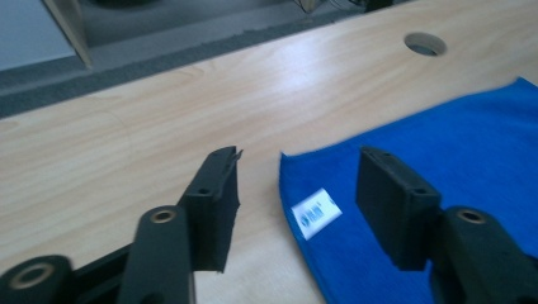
Comparing the small white label @ (315, 212) and the cloth @ (444, 165), the smaller distance from the camera belongs to the small white label.
To fit around the small white label @ (315, 212), the fingers should spread 2.2 cm.
